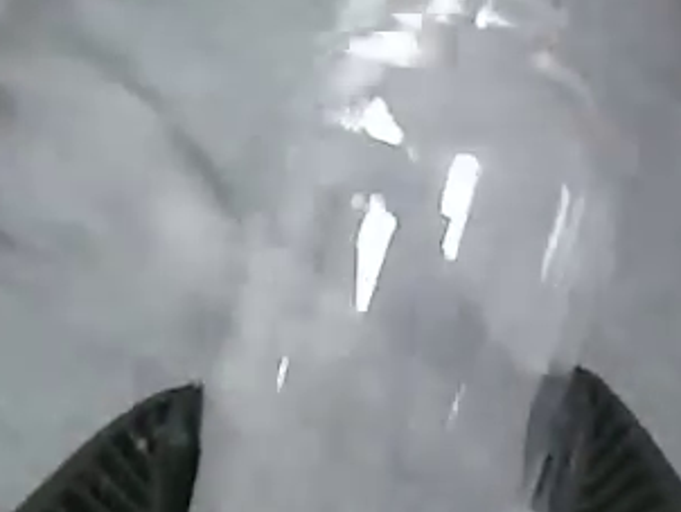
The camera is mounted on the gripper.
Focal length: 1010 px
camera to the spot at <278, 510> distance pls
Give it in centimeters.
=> 14.8 cm.
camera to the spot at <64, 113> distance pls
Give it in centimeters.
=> 23.3 cm.
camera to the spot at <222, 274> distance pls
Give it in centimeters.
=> 24.0 cm.
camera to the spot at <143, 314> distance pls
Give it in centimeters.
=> 24.3 cm.
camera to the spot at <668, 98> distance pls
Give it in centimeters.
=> 22.8 cm.
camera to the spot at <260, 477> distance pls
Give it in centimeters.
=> 14.6 cm.
